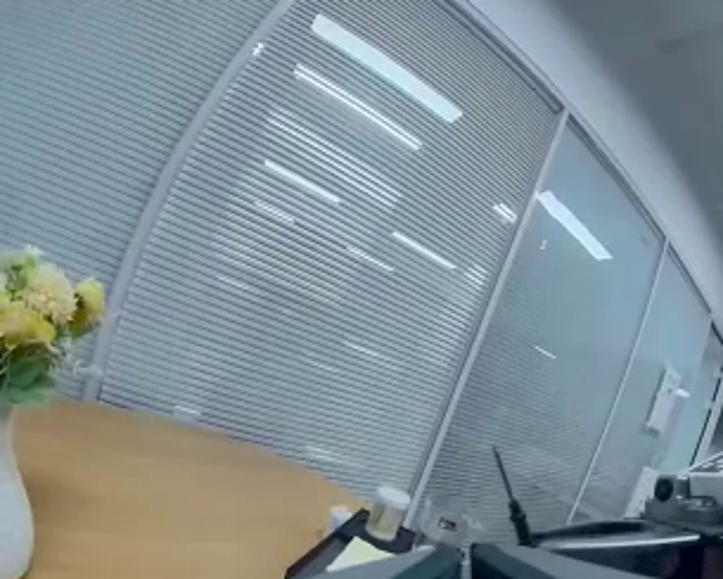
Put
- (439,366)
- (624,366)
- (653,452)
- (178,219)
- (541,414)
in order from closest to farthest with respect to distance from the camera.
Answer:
1. (178,219)
2. (439,366)
3. (541,414)
4. (624,366)
5. (653,452)

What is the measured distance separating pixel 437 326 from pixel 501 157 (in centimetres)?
69.2

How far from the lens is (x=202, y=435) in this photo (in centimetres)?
84.3

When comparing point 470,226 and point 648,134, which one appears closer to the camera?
point 470,226

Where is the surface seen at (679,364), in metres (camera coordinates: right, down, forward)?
(2.195, 0.446, 1.834)

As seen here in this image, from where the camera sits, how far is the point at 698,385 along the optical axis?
2.060m

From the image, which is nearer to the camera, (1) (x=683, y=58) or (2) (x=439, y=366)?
(2) (x=439, y=366)

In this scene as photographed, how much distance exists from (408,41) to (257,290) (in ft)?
3.176

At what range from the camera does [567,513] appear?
1486 millimetres

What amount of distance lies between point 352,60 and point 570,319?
52.46 inches

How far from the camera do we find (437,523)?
0.442 m

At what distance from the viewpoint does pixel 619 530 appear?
164mm

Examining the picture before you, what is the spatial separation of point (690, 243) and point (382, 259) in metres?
2.305

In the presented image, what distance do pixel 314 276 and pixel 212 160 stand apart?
0.427 m

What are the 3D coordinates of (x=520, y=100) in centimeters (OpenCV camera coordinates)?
(59.5, -79.3, 131.7)

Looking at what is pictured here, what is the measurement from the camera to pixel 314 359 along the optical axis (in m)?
1.077

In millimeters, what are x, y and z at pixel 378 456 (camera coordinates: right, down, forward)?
(38, 563, 1139)

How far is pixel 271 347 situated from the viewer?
41.02 inches

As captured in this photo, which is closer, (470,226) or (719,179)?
(470,226)

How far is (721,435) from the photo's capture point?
2158 millimetres

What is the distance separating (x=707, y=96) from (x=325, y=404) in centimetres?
311.8

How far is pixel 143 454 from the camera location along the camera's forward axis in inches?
25.14

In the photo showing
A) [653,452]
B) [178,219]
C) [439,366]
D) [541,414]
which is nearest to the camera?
[178,219]
